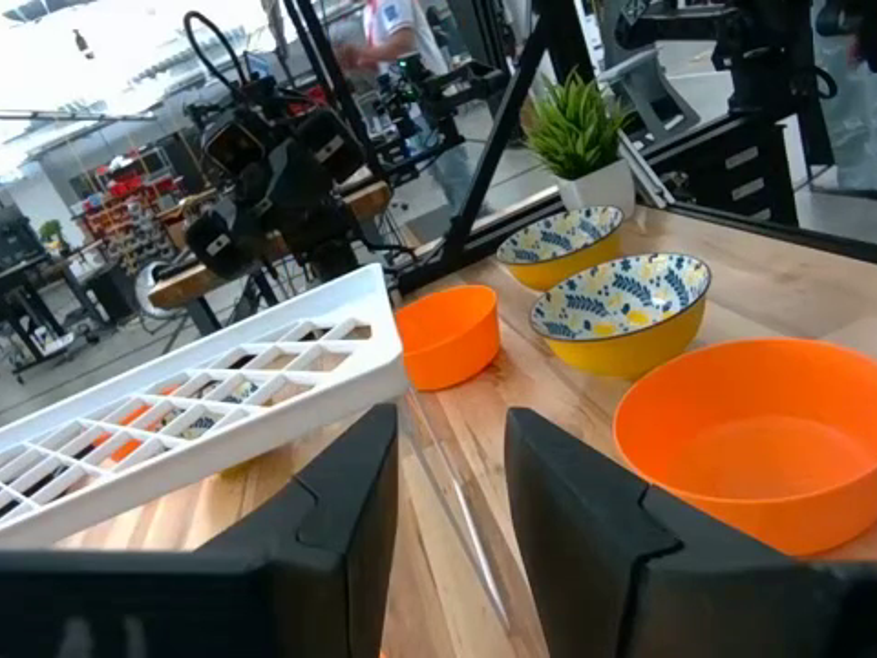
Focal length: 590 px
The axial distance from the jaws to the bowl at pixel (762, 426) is 18.5 centimeters.
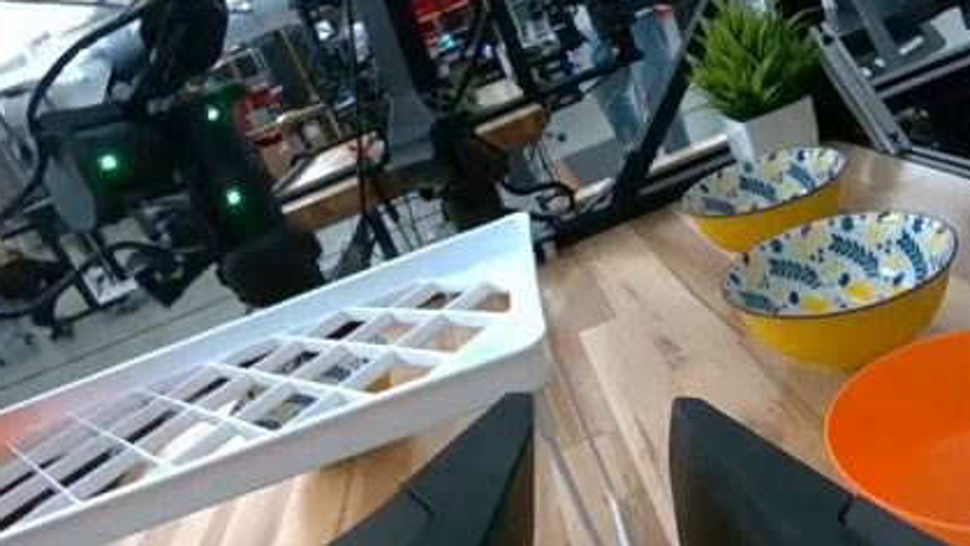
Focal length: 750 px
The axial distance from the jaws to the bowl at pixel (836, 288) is 33.7 centimeters.
